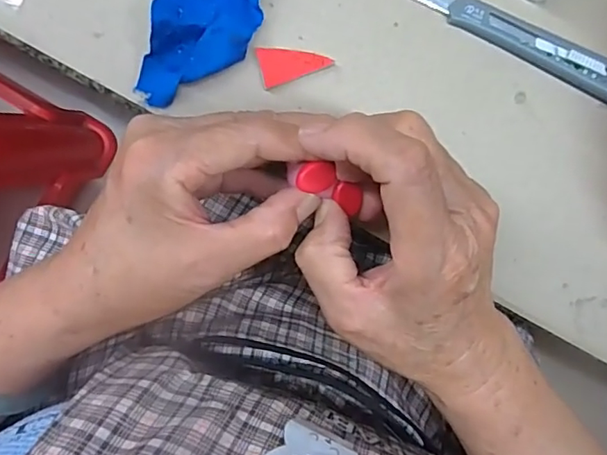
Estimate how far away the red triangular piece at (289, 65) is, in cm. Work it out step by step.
Endpoints: (263, 79), (333, 60)
Physical size ~ 3.5 cm
Apparent size = sqrt((333 - 263)**2 + (79 - 60)**2) = 73 px
Focal length ~ 520 px
Distance = focal length * physical size / apparent size = 520 * 3.5 / 73 = 24.9 cm
